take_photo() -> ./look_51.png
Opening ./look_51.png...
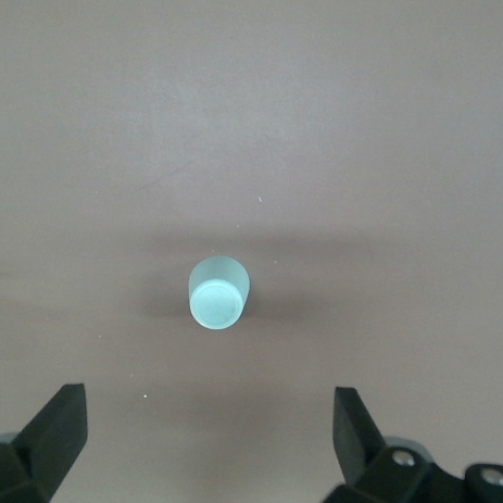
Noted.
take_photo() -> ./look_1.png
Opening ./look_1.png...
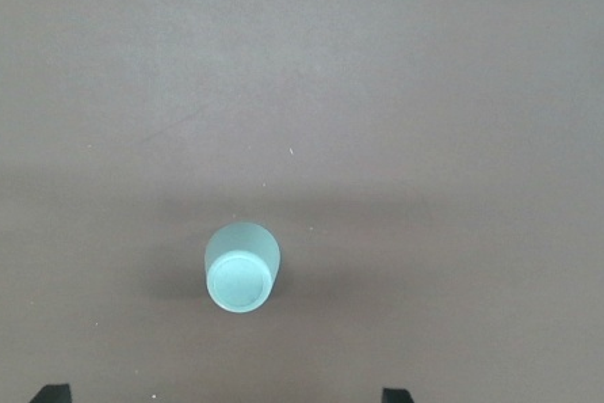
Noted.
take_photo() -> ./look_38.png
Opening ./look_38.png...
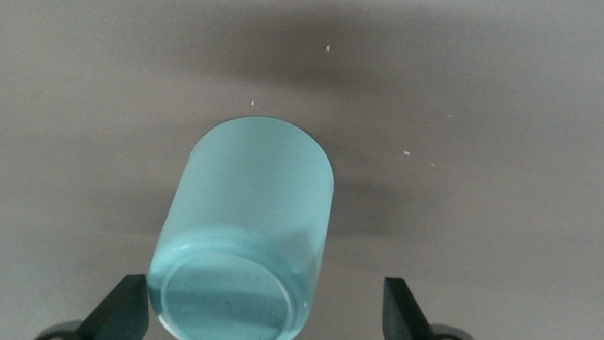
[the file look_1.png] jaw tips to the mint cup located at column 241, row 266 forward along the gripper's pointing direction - 0.283 metres
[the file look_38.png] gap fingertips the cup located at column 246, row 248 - 0.054 metres
